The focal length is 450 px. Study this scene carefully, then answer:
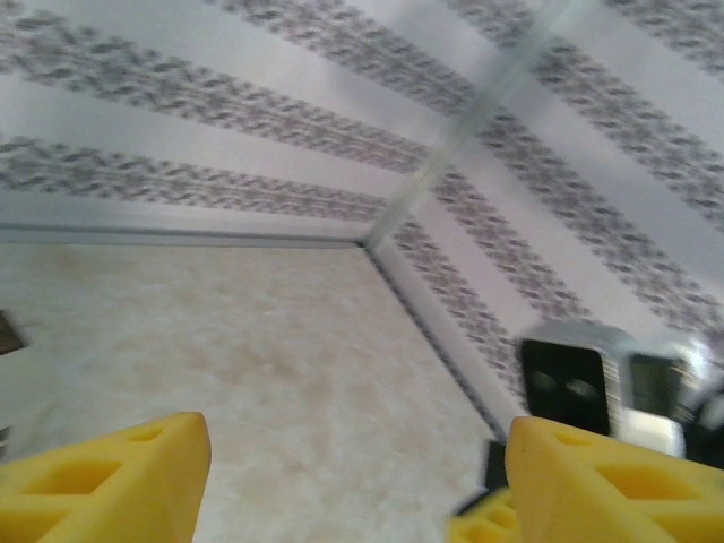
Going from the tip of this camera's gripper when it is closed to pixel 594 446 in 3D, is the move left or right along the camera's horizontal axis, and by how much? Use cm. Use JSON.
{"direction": "right", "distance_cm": 4.1}

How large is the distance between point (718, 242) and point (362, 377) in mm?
527

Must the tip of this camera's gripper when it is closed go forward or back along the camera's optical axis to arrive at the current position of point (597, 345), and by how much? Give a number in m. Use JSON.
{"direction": "forward", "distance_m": 0.082}

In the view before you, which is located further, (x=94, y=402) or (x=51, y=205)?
(x=51, y=205)

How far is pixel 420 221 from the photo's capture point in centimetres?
91.5

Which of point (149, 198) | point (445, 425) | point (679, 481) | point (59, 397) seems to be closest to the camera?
point (679, 481)

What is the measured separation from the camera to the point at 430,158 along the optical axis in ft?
2.854

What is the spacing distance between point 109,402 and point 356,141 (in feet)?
1.716

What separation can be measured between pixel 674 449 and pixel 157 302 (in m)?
0.521

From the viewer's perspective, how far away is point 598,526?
61 mm

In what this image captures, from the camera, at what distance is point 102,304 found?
0.497 metres

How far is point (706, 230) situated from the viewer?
609 mm

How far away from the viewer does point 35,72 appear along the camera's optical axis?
0.419m

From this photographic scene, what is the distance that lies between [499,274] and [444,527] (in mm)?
435

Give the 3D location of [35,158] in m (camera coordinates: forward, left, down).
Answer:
(0.477, 0.346, -0.126)

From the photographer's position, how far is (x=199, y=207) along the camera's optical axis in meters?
0.659

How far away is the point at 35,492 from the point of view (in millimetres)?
64

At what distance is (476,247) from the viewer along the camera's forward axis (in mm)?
836

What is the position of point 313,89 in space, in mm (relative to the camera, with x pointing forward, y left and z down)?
(611, 56, -255)

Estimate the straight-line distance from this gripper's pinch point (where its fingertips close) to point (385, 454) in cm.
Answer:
53.2

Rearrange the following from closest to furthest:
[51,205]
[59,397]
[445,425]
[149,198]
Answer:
[59,397] → [51,205] → [149,198] → [445,425]

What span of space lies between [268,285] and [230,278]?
0.063 meters

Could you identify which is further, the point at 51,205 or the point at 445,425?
the point at 445,425

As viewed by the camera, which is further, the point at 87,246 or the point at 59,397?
the point at 87,246

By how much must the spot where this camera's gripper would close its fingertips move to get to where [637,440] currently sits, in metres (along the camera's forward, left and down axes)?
(0.080, -0.111, 0.031)

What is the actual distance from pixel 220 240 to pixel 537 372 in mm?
593

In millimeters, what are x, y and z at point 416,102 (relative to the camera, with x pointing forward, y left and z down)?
(737, -104, -287)
